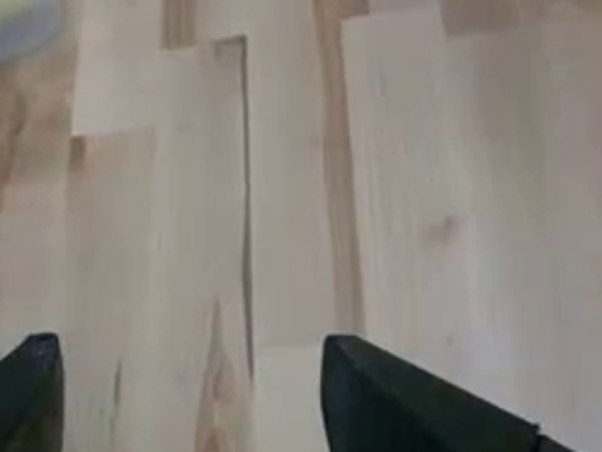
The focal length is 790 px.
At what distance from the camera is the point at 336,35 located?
0.373 meters

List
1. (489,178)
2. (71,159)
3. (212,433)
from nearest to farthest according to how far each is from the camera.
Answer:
(212,433) < (489,178) < (71,159)

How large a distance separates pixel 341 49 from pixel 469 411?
300mm

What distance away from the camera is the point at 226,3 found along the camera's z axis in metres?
0.392

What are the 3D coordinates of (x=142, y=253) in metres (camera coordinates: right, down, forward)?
(-0.069, 0.012, 0.338)

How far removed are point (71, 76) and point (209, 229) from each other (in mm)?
119

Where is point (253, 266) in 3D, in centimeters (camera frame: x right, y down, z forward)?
(-2.1, 1.7, 32.9)

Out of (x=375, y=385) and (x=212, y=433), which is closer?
(x=375, y=385)

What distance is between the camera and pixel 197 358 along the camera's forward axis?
315mm

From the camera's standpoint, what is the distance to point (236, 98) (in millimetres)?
366

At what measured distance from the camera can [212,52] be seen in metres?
0.380

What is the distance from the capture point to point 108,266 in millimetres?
338

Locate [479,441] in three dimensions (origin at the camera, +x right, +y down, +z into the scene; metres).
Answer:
(0.016, 0.020, 0.079)

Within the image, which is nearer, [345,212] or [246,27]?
[345,212]

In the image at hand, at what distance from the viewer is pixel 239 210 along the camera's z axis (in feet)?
1.120

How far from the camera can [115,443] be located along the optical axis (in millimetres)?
303

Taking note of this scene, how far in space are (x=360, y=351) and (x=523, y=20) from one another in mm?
291

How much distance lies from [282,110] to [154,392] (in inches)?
5.40

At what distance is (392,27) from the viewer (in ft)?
1.217

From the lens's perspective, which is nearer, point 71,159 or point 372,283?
point 372,283

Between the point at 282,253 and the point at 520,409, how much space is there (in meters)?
0.104

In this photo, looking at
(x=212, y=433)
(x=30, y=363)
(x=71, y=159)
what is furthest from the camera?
(x=71, y=159)

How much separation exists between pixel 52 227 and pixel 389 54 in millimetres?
170
